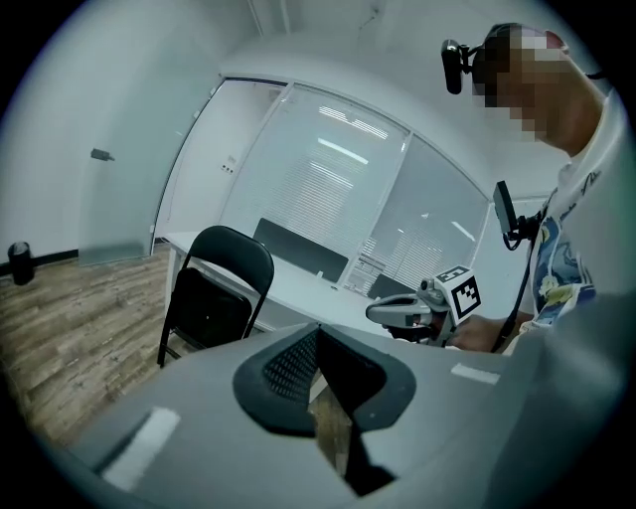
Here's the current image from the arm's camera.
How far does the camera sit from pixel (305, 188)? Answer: Roughly 115.2 centimeters.
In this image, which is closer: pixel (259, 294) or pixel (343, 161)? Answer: I'd say pixel (259, 294).
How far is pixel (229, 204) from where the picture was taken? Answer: It's about 116.9 centimeters away.
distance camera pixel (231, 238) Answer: It's about 64.1 centimeters away.
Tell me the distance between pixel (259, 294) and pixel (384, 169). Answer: The distance is about 132.5 centimeters.
